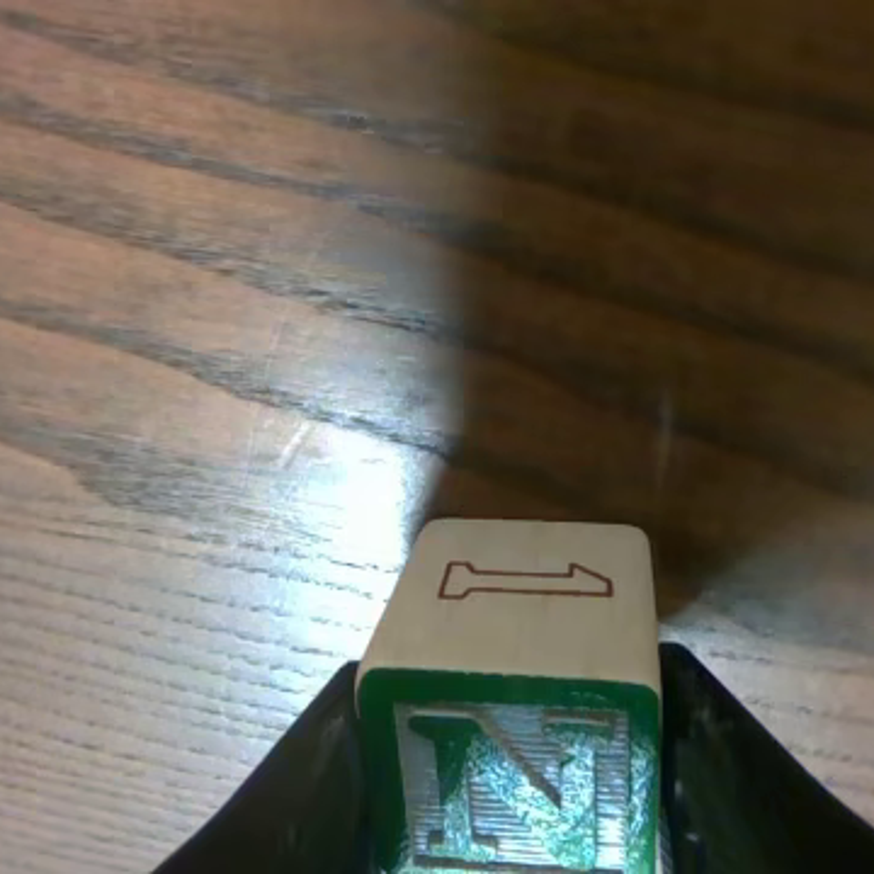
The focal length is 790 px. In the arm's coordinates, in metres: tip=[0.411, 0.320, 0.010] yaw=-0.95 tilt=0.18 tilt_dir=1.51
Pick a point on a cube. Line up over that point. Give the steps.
Cube: pixel (511, 663)
Where the gripper would land: (492, 722)
Error right in the picture ≈ 0.004 m
Error up in the picture ≈ 0.016 m
Picture right, in the arm's axes = (cos(yaw), sin(yaw)) = (cos(-0.95), sin(-0.95)) = (0.582, -0.813)
Picture up, in the arm's axes = (-sin(yaw), cos(yaw)) = (0.813, 0.582)
Move = error right × picture right + error up × picture up = 0.004 × (0.582, -0.813) + 0.016 × (0.813, 0.582) = (0.015, 0.006) m
Target = tip + move = (0.411, 0.320) + (0.015, 0.006) = (0.426, 0.326) m
Length of the move = √(0.015² + 0.006²) = 0.016 m
Lined up to begin with (within 0.02 m)? 0.016 < 0.02, so yes
